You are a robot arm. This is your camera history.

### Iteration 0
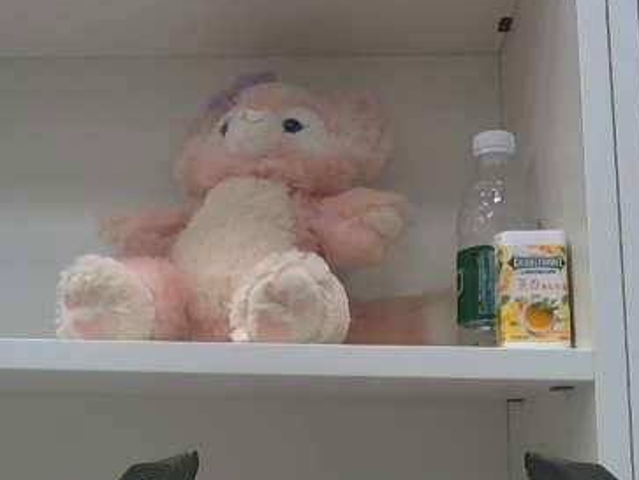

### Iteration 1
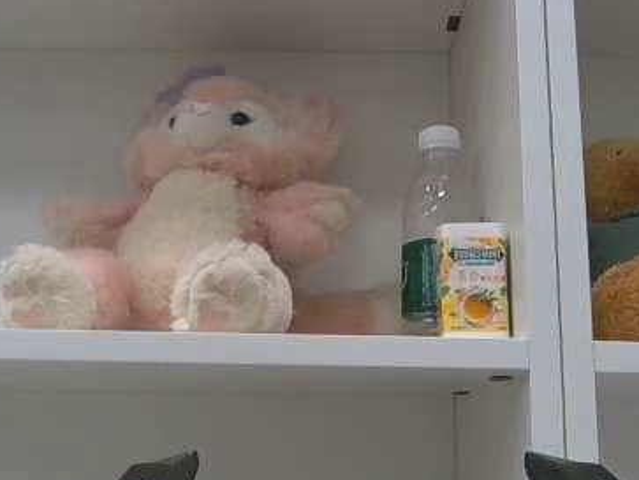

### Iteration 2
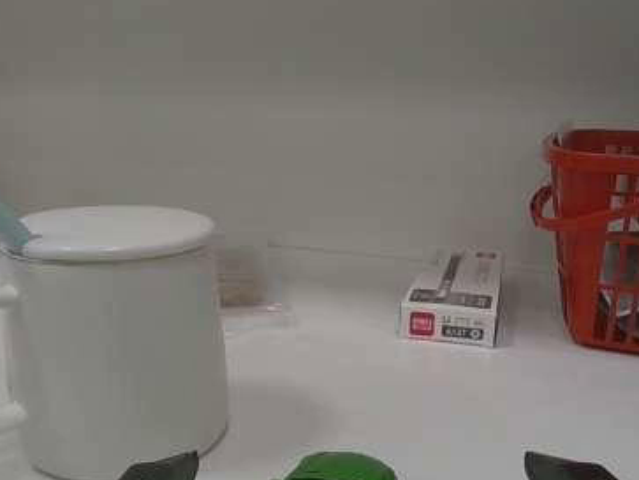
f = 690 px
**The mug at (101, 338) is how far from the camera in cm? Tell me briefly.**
Approximately 25.3 cm.

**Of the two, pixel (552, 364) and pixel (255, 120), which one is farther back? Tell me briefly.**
Probably pixel (255, 120).

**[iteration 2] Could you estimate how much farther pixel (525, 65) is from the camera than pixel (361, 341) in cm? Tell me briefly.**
12.5 cm more distance.

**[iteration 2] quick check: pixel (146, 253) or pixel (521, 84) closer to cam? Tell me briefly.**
Pixel (146, 253), it seems.

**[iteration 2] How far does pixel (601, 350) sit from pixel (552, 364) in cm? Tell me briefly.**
4.2 cm

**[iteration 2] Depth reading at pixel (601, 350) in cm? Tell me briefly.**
Roughly 40.2 cm.

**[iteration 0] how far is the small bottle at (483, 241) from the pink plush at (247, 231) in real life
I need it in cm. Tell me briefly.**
approx 17.4 cm

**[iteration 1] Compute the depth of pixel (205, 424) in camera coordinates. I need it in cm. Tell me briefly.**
Estimated at 61.1 cm.

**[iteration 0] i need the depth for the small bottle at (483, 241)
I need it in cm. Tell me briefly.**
About 49.9 cm from the camera.

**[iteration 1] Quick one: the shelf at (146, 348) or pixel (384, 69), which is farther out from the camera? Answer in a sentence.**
The more distant is pixel (384, 69).

